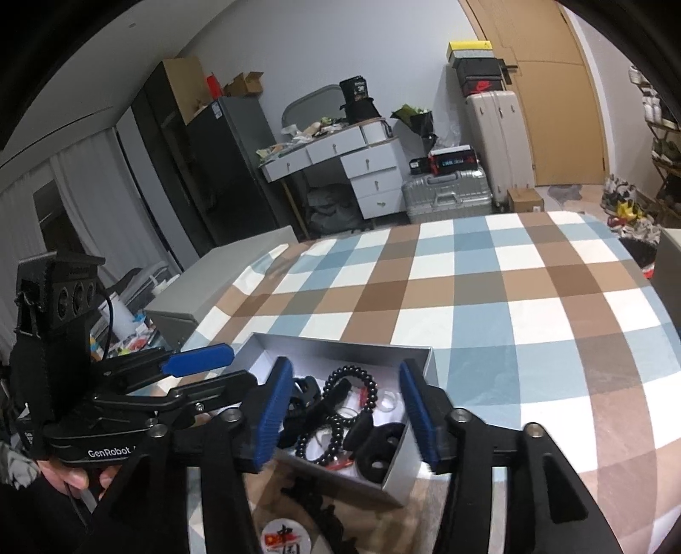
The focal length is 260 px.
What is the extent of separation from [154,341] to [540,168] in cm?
253.1

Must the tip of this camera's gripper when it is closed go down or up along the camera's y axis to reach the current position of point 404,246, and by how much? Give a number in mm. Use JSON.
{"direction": "up", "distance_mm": 121}

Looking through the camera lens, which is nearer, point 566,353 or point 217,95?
point 566,353

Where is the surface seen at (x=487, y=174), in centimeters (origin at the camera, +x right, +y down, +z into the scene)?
(82.5, -71.5, 126.8)

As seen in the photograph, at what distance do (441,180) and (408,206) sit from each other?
0.791 ft

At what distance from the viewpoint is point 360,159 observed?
1.478 m

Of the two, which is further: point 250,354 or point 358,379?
point 250,354

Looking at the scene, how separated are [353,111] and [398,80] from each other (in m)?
0.528

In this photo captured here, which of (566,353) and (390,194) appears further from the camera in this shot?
(390,194)

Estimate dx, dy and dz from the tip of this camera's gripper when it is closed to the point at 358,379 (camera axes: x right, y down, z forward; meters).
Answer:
(0.008, 0.033, 0.081)

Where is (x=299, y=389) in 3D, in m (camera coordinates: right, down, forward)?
(-0.042, 0.082, 0.218)

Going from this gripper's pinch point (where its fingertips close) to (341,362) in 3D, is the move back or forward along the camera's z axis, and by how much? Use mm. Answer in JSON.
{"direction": "forward", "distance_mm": 89}

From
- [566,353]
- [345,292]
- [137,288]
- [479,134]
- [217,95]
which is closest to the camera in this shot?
[566,353]

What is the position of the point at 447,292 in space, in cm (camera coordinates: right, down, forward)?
(12.2, -0.4, 30.2)

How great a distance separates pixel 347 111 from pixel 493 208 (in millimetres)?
1078

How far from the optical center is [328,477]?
137 mm

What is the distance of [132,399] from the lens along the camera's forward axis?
98 millimetres

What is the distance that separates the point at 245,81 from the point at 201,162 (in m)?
0.800

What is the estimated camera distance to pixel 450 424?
0.071 meters

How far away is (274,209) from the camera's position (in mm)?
1929

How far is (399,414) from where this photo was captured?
0.196 metres

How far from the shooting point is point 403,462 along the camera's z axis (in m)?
0.119

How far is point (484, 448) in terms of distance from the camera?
56 mm

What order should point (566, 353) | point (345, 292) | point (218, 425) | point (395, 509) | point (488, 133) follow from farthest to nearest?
1. point (488, 133)
2. point (345, 292)
3. point (566, 353)
4. point (395, 509)
5. point (218, 425)

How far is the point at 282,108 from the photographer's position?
1.769 meters

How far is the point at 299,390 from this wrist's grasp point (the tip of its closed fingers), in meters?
0.106

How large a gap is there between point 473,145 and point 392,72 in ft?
2.620
